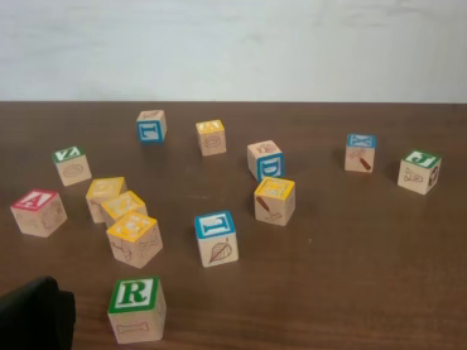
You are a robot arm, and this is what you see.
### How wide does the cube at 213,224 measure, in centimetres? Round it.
From the image, the width of the cube at 213,224 is estimated at 3 centimeters.

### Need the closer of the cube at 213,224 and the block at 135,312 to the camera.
Between the block at 135,312 and the cube at 213,224, the nearer to the camera turns out to be the block.

